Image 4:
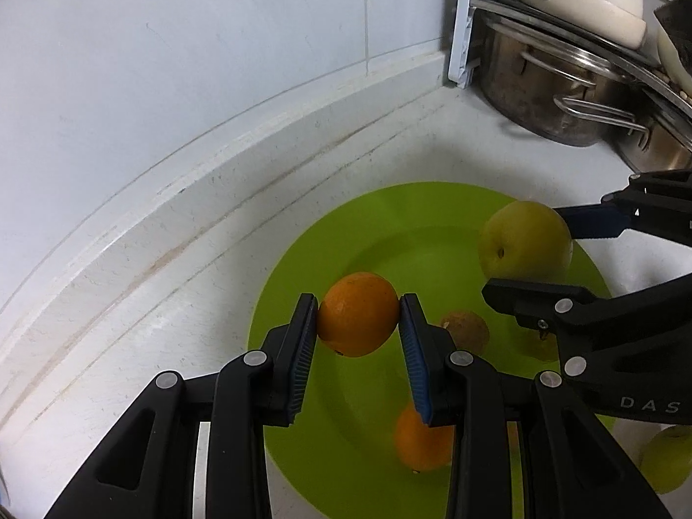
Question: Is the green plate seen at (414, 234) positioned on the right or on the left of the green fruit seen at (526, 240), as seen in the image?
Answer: left

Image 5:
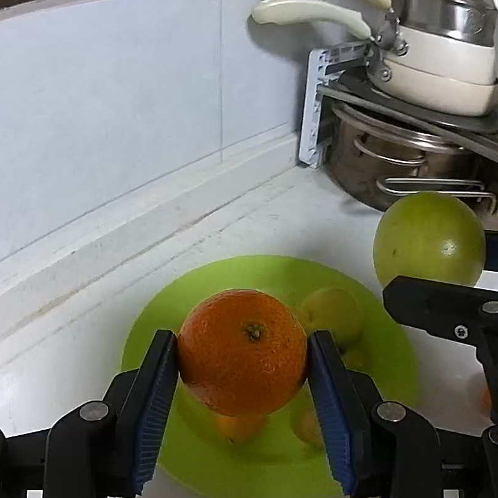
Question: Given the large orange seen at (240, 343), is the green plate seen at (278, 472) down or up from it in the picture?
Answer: down

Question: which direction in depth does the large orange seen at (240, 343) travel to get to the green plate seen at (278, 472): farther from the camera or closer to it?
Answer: farther

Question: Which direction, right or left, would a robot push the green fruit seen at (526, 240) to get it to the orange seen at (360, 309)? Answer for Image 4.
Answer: left

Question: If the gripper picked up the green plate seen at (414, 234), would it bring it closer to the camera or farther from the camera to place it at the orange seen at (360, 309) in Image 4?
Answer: closer

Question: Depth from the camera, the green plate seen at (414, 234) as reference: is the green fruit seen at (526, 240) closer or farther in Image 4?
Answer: closer

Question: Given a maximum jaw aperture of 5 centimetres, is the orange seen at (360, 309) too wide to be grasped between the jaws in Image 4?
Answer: no

